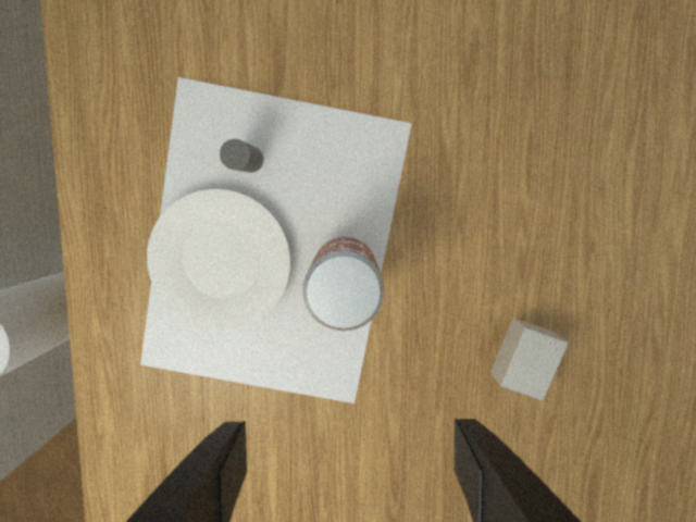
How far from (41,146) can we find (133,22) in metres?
0.448

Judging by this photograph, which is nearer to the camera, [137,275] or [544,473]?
[137,275]

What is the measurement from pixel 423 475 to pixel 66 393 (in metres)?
0.685

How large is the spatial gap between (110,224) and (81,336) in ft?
0.419

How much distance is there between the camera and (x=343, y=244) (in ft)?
1.385

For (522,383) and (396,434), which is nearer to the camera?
(522,383)

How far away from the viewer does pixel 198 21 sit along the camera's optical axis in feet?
1.525

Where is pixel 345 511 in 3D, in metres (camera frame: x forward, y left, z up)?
(0.544, 0.003, -0.287)

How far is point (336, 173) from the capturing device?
484mm

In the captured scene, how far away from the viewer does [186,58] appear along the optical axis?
0.470 m

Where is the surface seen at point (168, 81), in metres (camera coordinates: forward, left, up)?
(0.473, 0.179, 0.179)

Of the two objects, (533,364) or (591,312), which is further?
(591,312)

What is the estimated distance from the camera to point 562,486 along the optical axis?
0.539m

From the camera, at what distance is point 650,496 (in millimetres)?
540

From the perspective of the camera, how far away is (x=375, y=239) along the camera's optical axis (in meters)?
0.494

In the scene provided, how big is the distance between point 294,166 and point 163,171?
134mm

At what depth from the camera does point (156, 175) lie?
487 millimetres
